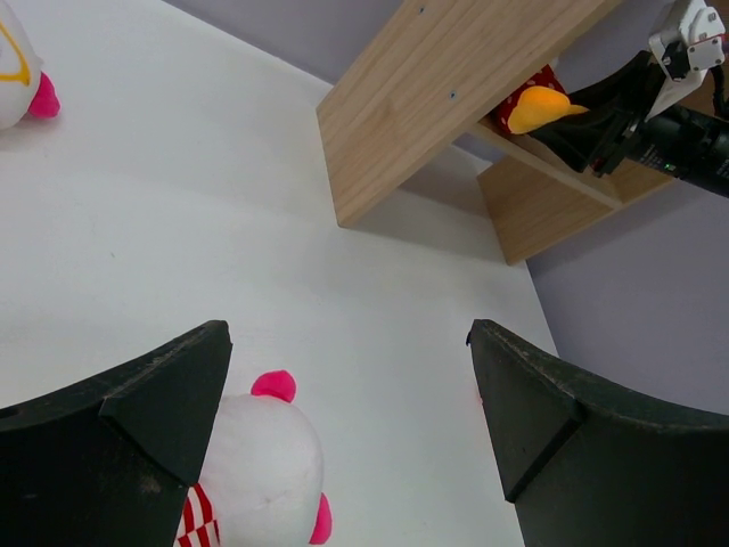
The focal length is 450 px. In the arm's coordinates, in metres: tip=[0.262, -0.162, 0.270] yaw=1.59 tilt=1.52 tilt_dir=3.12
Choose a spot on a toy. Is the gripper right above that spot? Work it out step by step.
Toy: pixel (26, 88)
Going straight down, the gripper lands at: (134, 467)
Error right in the image: about -0.161 m
Error up in the image: about 0.239 m
Image right, in the arm's axes = (cos(yaw), sin(yaw)) = (cos(1.59), sin(1.59)) = (-0.019, 1.000)
Image up, in the arm's axes = (-sin(yaw), cos(yaw)) = (-1.000, -0.019)
Move = error right * image right + error up * image up = -0.161 * (-0.019, 1.000) + 0.239 * (-1.000, -0.019) = (-0.236, -0.166) m
Goal = tip + move = (0.262, -0.162) + (-0.236, -0.166) = (0.026, -0.328) m
Length of the move = sqrt((-0.236)^2 + (-0.166)^2) = 0.289 m
Lined up (within 0.02 m)? 0.289 >= 0.02, so no
